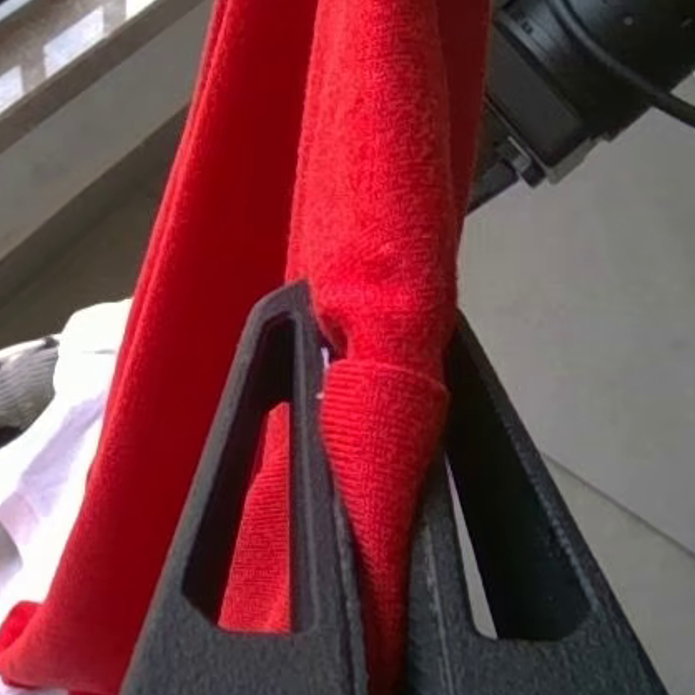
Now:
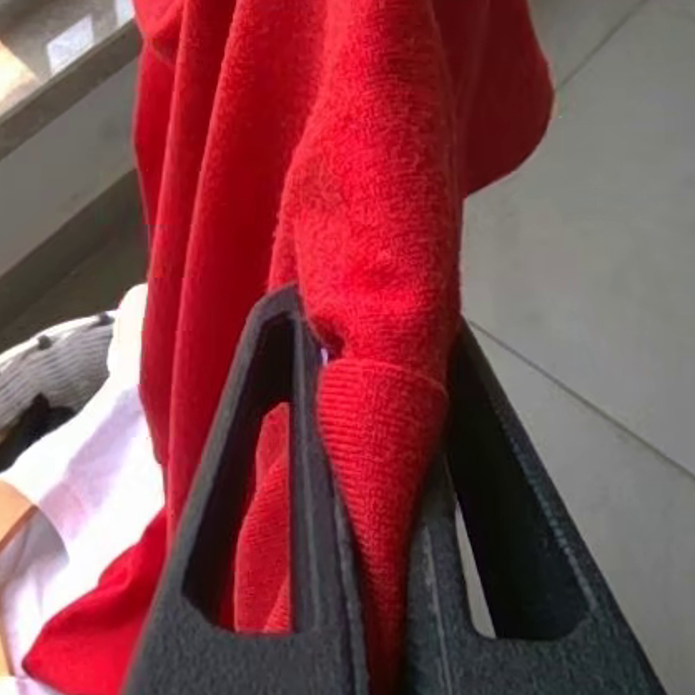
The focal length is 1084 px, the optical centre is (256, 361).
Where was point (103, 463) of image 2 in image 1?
[53, 474]
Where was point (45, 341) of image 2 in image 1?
out of view
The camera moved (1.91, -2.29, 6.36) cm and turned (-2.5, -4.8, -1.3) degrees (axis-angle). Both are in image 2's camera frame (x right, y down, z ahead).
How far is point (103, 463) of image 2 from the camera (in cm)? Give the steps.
In image 1: (53, 474)
Lens distortion: small
Without the rotation = (53, 474) rotated by (2.5, 4.8, 1.3) degrees = (144, 422)
Shift in x = 144 - 103 = 41 px
Pixels from centre = 144 - 256 = -112 px
Depth = (focal length × move right - pixels from centre × move ahead) / shift = (1084 × 1.91 - (-112) × 6.36) / 41 = (2070.44 - (-712.32)) / 41 = 2782.76 / 41 = 67.9 cm
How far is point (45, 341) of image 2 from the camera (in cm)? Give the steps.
In image 1: out of view, so can't triangulate
Depth ≈ 70.8 cm
